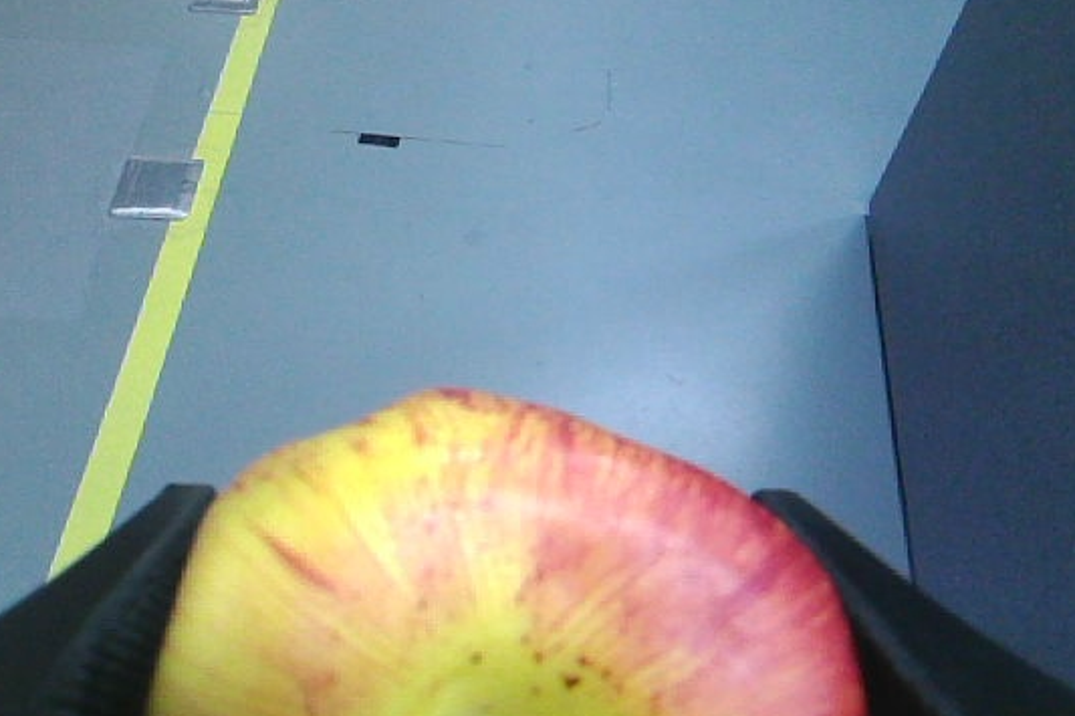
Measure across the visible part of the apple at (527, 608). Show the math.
Actual span ~ 6.3 cm
Edge pixels: (176, 608), (840, 608)
Span in the image = 840 - 176 = 664 px
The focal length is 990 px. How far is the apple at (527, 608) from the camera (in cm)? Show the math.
Depth = focal length * actual span / span in the image = 990 * 6.3 / 664 = 9.4 cm
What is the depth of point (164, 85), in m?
1.63
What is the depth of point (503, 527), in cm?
9.2
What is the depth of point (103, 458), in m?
1.27
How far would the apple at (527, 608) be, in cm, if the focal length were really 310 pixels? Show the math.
Depth = focal length * actual span / span in the image = 310 * 6.3 / 664 = 2.9 cm
